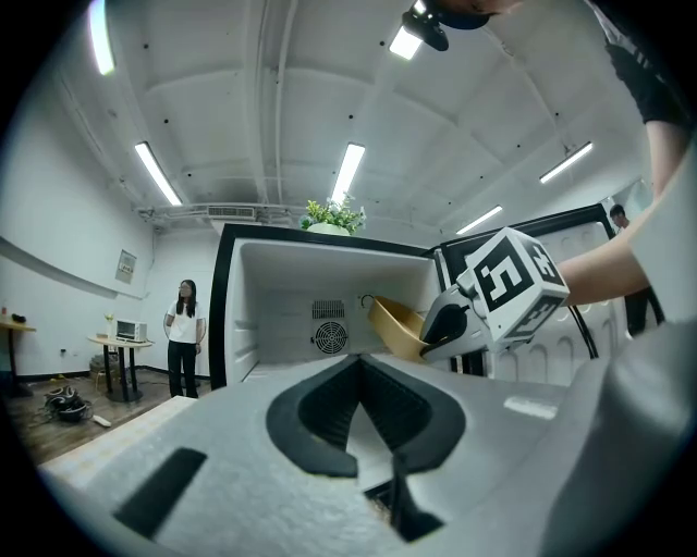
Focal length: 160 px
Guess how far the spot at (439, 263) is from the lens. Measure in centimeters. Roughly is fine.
~33 cm.
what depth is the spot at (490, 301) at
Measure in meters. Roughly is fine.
~0.12 m.
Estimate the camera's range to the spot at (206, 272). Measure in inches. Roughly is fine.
~105 in.
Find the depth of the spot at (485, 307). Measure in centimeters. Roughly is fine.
~13 cm.
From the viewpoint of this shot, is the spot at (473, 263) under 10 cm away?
Nope.
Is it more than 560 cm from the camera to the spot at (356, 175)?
Nope.
